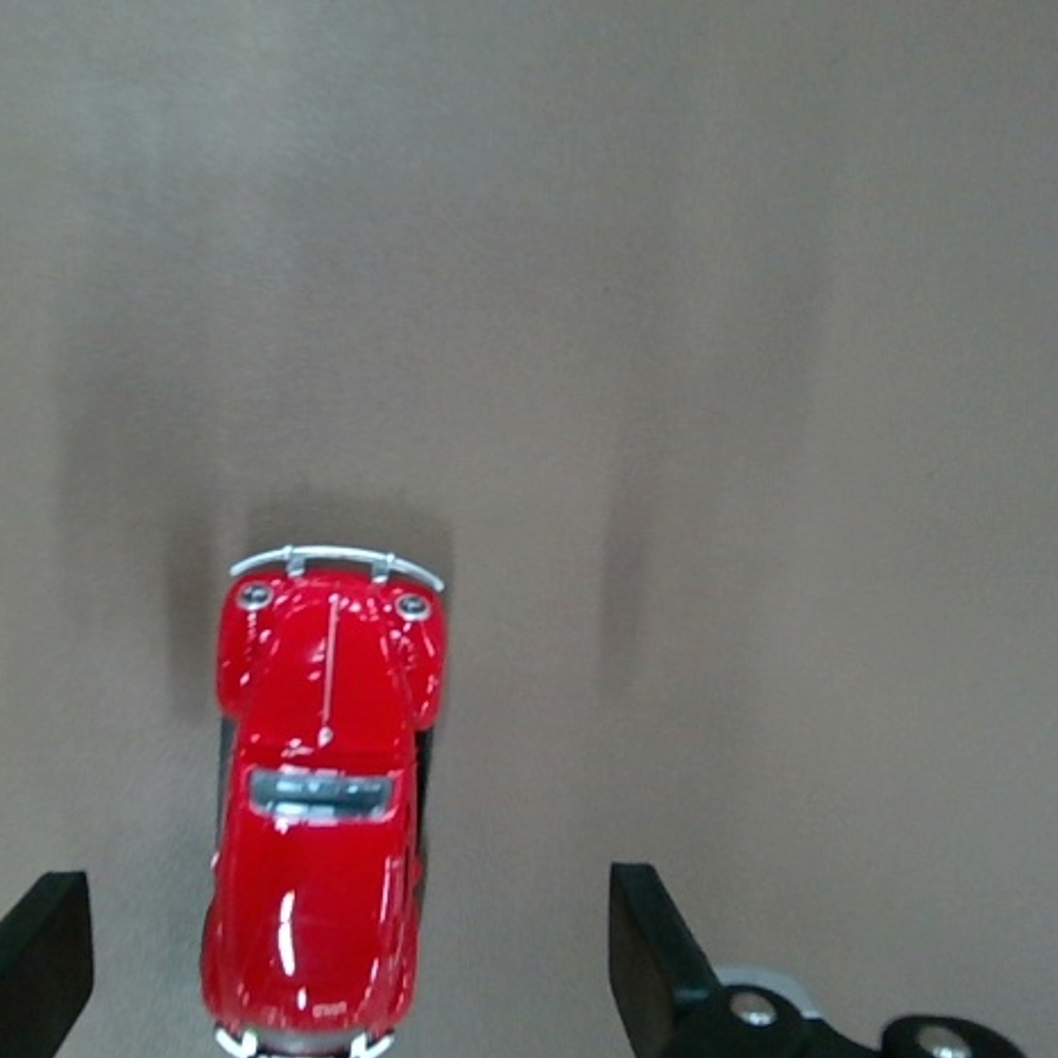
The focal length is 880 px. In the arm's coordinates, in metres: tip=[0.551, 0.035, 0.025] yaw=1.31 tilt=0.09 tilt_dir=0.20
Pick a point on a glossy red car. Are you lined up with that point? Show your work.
Glossy red car: pixel (329, 640)
Going straight down, the gripper lands at: (355, 885)
Error right in the image ≈ -0.004 m
Error up in the image ≈ 0.045 m
Image right, in the arm's axes = (cos(yaw), sin(yaw)) = (cos(1.31), sin(1.31)) = (0.258, 0.966)
Image up, in the arm's axes = (-sin(yaw), cos(yaw)) = (-0.966, 0.258)
Move = error right * image right + error up * image up = -0.004 * (0.258, 0.966) + 0.045 * (-0.966, 0.258) = (-0.045, 0.008) m
Goal = tip + move = (0.551, 0.035) + (-0.045, 0.008) = (0.506, 0.043) m
Length of the move = sqrt((-0.045)^2 + 0.008^2) = 0.046 m
Lined up (within 0.02 m)? 0.046 >= 0.02, so no
